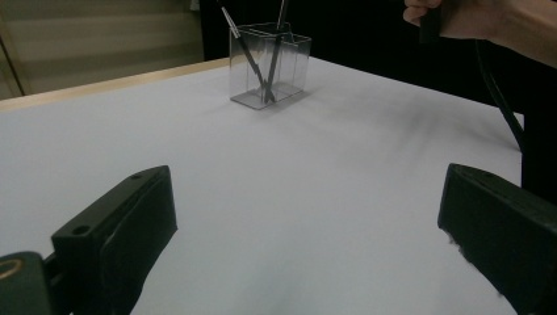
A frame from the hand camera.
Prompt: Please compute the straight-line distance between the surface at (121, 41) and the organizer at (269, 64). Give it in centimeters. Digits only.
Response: 130.4

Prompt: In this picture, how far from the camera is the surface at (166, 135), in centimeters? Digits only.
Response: 31.1

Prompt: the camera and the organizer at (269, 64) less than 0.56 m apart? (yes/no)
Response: yes

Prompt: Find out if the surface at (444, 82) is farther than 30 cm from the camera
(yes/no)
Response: yes

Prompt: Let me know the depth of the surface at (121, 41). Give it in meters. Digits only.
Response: 1.353

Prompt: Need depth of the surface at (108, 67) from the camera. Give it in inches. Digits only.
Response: 53.5

